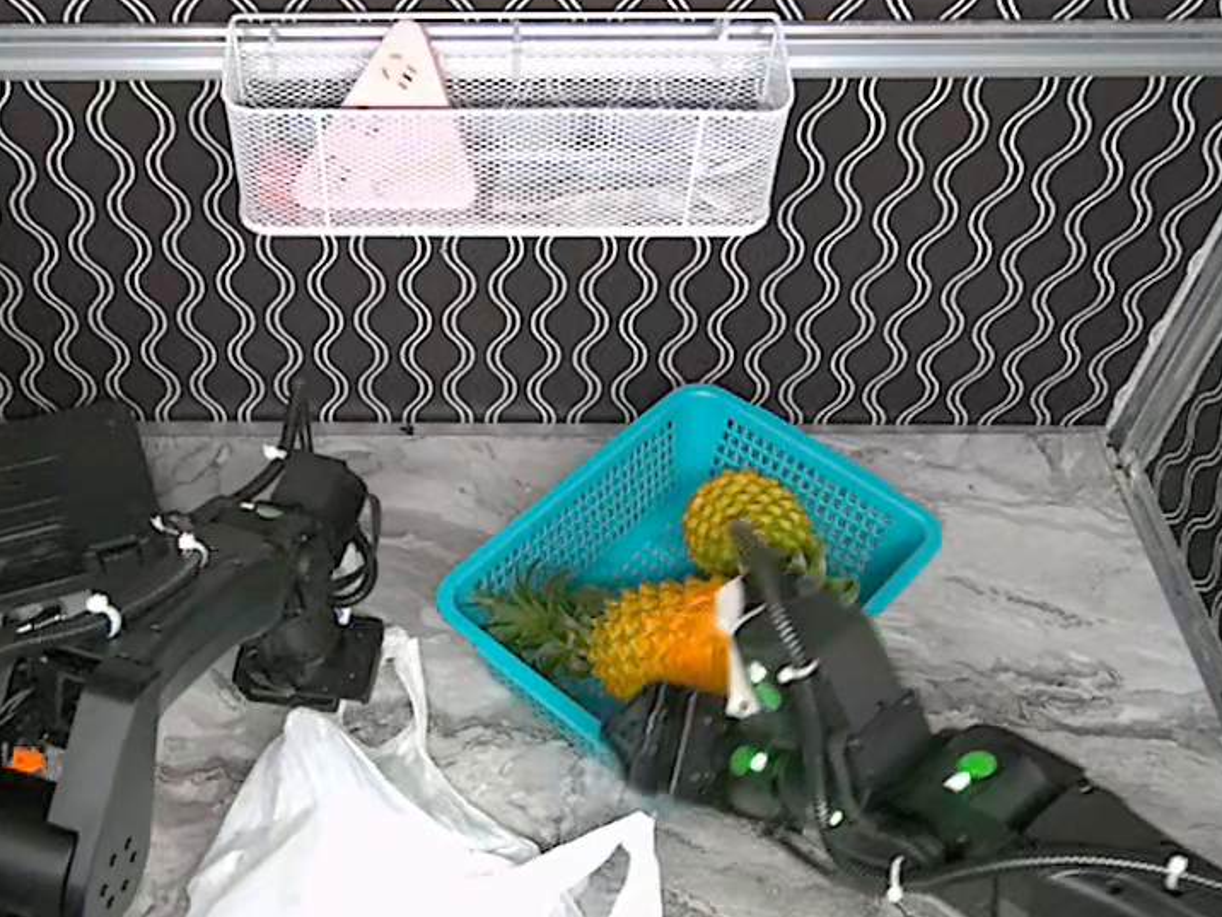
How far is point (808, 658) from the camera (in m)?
0.60
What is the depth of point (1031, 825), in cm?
55.3
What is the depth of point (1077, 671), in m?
1.06
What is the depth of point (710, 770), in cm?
71.8
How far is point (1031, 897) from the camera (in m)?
0.54
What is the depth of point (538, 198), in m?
0.92
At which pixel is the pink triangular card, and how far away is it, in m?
(396, 142), 0.905 m
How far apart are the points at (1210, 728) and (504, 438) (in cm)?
65.4
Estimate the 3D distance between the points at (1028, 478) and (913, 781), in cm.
71.6
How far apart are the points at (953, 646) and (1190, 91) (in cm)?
47.4
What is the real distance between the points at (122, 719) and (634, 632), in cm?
46.4
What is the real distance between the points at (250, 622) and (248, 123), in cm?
36.8
